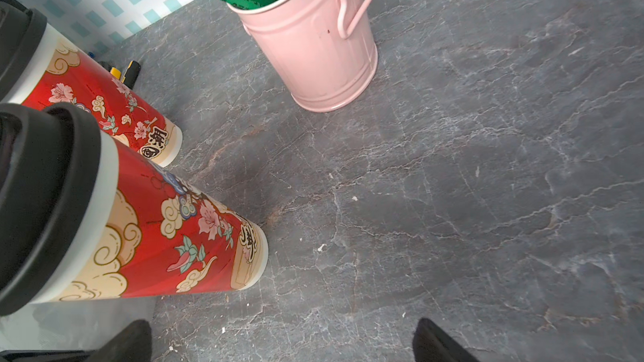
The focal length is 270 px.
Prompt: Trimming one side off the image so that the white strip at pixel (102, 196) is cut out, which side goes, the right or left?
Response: Left.

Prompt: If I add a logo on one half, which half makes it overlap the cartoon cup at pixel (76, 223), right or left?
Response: Left.

